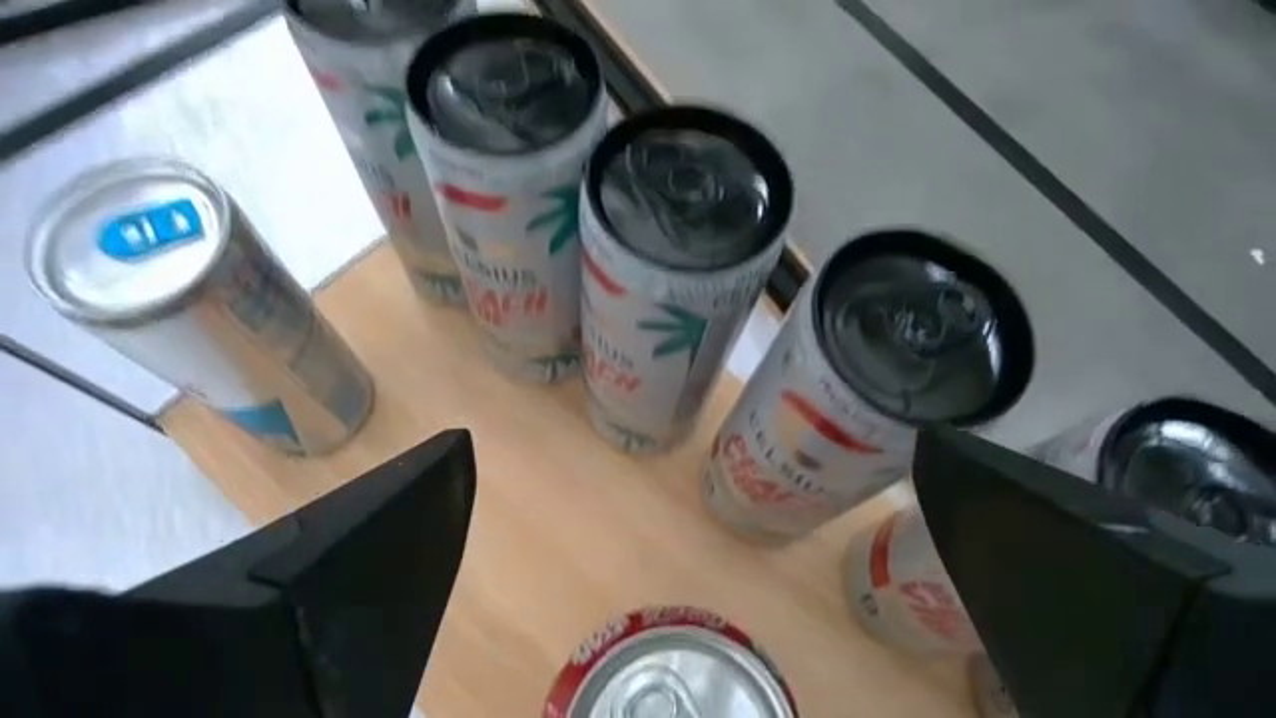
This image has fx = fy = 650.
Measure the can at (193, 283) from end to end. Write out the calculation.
Actual span ≈ 13.3 cm
Edges: (57, 196), (372, 399)
Span in pixels = √((372 − 57)² + (399 − 196)²) = 375 px
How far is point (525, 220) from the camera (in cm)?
18.9
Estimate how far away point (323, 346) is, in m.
0.243
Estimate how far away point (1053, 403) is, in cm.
126.5
